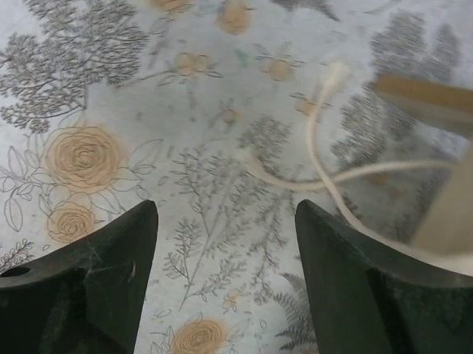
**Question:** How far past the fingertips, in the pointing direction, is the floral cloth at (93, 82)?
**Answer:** 2.7 inches

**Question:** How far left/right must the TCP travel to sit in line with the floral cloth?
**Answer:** 2.7 inches to the left

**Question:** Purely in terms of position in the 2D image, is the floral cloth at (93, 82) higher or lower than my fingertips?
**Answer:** higher

